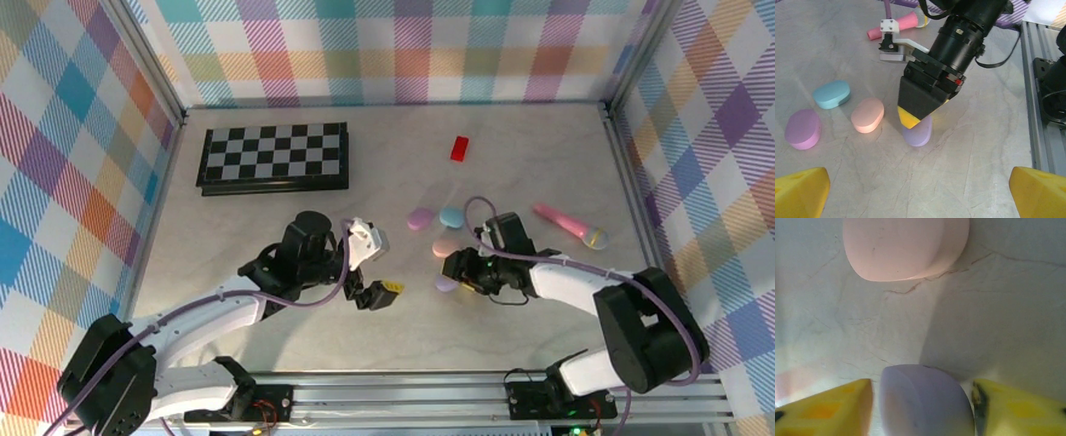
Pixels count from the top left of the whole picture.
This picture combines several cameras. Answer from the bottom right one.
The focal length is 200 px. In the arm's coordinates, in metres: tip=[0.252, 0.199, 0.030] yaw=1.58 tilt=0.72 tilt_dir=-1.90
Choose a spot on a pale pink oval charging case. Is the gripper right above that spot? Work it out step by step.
Pale pink oval charging case: pixel (905, 232)
Going straight down, the gripper lands at: (921, 389)
Error right in the image ≈ -0.001 m
Error up in the image ≈ 0.067 m
Image right, in the arm's axes = (cos(yaw), sin(yaw)) = (cos(1.58), sin(1.58)) = (-0.009, 1.000)
Image up, in the arm's axes = (-sin(yaw), cos(yaw)) = (-1.000, -0.009)
Move = error right · image right + error up · image up = -0.001 · (-0.009, 1.000) + 0.067 · (-1.000, -0.009) = (-0.067, -0.002) m
Goal = tip + move = (0.252, 0.199) + (-0.067, -0.002) = (0.185, 0.197) m
Distance to move = √((-0.067)² + (-0.002)²) = 0.067 m
Lined up (within 0.02 m)? 0.067 ≥ 0.02, so no
